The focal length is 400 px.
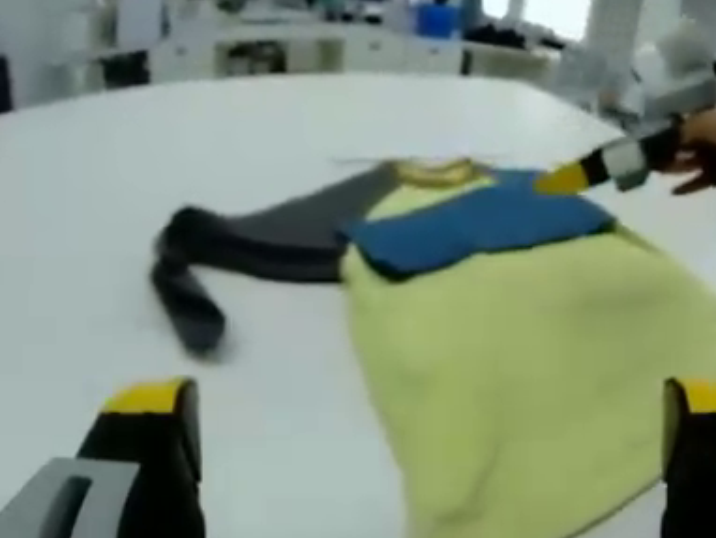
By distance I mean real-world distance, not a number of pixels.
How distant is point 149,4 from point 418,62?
5.609 ft

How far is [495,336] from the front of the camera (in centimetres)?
27.1

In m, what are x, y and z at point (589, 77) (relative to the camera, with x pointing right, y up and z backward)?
(1.511, 1.254, -2.094)

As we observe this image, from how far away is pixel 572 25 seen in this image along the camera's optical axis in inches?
153.55

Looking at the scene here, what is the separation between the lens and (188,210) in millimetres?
324

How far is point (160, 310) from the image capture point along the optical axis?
0.284 metres

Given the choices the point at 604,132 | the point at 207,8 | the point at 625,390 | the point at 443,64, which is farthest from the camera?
the point at 443,64

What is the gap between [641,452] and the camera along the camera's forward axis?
18.2 centimetres

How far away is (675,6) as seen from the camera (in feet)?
8.505

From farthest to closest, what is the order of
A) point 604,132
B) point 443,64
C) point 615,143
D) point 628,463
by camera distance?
point 443,64, point 604,132, point 615,143, point 628,463

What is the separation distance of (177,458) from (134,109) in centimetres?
86.0

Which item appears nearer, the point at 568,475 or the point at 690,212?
the point at 568,475

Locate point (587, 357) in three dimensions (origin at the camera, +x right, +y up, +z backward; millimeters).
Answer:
(161, -69, -249)

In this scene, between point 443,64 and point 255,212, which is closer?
point 255,212

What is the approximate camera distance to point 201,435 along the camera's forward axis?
20.6 centimetres

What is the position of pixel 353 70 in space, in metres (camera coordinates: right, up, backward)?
(-0.060, 1.170, -2.170)

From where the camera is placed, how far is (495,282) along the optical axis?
317 millimetres

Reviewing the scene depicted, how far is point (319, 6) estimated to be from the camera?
4.708 m

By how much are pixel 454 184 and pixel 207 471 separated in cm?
39.5

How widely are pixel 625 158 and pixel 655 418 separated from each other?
20.4 centimetres

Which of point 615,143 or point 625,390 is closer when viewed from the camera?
point 625,390

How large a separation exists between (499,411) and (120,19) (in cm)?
247.0

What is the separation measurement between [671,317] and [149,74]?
2.397 m
